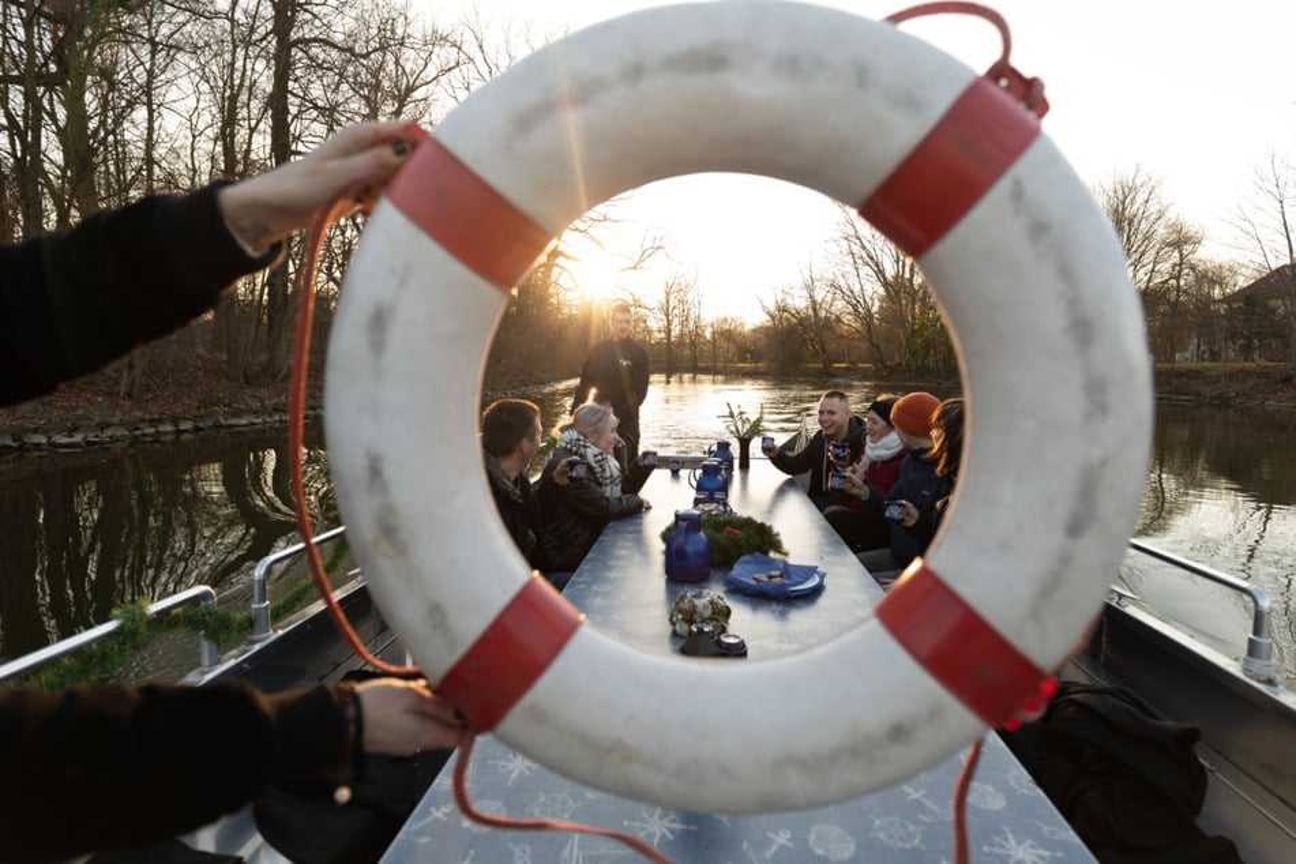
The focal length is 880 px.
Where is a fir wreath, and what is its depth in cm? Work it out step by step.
Position in the image: (735, 537)
Opposite edges: (662, 530), (782, 543)
Size in pixels = √((782 − 662)² + (543 − 530)²) = 121 px
True size ≈ 32.7 cm
Distance from the camera = focal length × true size / size in pixels = 880 × 32.7 / 121 = 237.8 cm
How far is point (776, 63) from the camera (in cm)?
106.4
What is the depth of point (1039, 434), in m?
1.06
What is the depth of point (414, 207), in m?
1.09
